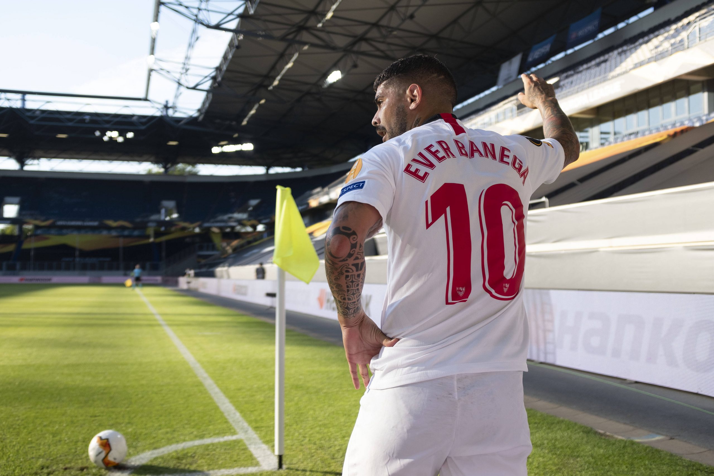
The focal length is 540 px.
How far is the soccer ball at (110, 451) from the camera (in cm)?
363.5
